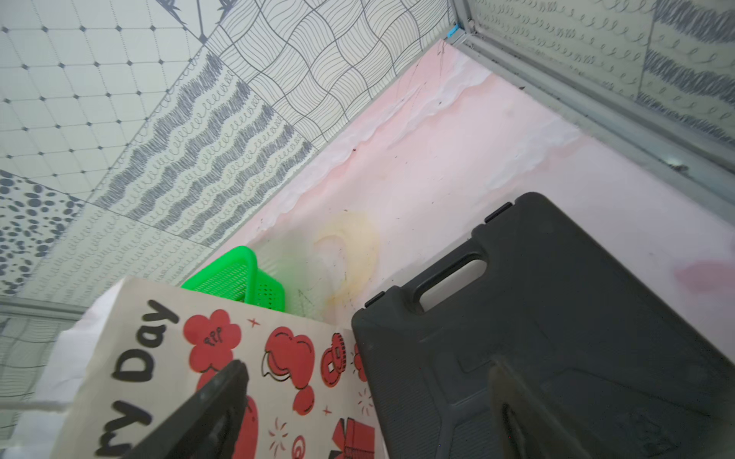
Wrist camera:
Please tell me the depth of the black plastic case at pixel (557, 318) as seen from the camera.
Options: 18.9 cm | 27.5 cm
18.9 cm
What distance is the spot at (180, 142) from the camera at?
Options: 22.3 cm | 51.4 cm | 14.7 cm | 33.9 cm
51.4 cm
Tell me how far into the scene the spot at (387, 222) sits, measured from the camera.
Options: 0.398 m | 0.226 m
0.398 m
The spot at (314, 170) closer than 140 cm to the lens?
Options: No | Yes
Yes
